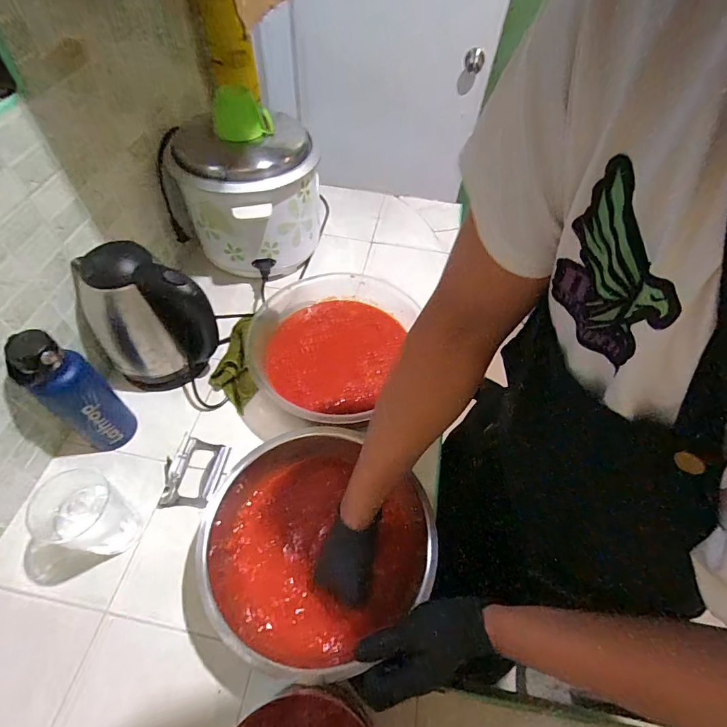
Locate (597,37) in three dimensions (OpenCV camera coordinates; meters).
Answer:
(0.100, -0.139, 0.173)

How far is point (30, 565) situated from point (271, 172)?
67.5 cm

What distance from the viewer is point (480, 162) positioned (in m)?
0.29

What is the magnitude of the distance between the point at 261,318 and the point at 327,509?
345mm

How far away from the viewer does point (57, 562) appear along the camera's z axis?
54.9cm

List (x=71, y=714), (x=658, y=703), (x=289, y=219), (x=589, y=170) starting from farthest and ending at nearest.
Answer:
1. (x=289, y=219)
2. (x=71, y=714)
3. (x=658, y=703)
4. (x=589, y=170)

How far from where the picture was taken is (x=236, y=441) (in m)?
0.65

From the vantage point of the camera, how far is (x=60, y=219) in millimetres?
560

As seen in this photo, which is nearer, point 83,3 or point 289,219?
point 83,3

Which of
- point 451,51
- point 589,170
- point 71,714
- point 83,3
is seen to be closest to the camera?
point 589,170

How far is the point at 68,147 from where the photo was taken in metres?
0.56

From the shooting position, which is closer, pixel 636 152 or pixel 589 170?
pixel 636 152

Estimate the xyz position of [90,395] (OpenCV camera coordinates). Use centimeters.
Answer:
(-37.0, 4.3, 55.2)

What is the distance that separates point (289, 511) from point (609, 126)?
536 mm

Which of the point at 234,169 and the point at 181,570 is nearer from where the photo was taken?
the point at 181,570

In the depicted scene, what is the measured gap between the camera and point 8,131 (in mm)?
461

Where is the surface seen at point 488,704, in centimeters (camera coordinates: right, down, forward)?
(14.6, 39.8, 47.5)

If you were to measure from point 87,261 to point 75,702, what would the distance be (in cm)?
55.3

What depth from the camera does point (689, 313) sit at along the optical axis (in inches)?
7.64

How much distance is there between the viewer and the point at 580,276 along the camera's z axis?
0.779 ft

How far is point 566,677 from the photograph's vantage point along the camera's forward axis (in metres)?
0.37

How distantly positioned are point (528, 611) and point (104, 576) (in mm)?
527

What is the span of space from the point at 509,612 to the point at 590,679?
0.265ft
